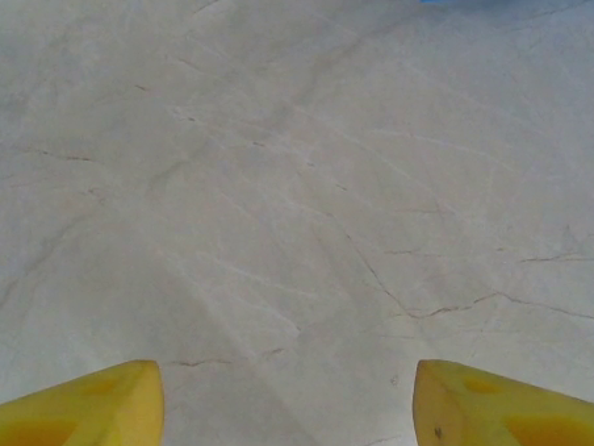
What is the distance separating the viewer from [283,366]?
0.731 feet

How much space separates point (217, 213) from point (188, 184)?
0.71 inches

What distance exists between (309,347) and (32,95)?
16.9cm

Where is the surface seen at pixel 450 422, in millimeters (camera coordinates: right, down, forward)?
(23, 30, 80)

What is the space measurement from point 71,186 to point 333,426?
0.511ft

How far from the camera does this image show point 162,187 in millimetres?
225

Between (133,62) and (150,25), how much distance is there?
0.018m

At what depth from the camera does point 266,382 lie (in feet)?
0.735

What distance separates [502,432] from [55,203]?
21.6cm

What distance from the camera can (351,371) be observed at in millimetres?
220

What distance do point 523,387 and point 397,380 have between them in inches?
5.69

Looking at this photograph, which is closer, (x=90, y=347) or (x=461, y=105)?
(x=461, y=105)

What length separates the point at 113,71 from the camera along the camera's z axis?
0.226 metres

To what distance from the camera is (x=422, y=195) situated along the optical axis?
0.213m

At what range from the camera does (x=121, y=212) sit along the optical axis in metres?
0.228

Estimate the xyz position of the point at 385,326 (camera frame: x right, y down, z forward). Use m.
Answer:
(0.037, 0.043, 0.217)

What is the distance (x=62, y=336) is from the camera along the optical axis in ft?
0.767

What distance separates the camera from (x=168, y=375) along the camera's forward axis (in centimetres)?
22.9

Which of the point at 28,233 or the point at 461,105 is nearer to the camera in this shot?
the point at 461,105

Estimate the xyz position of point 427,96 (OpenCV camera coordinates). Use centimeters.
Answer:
(5.4, -5.2, 21.1)
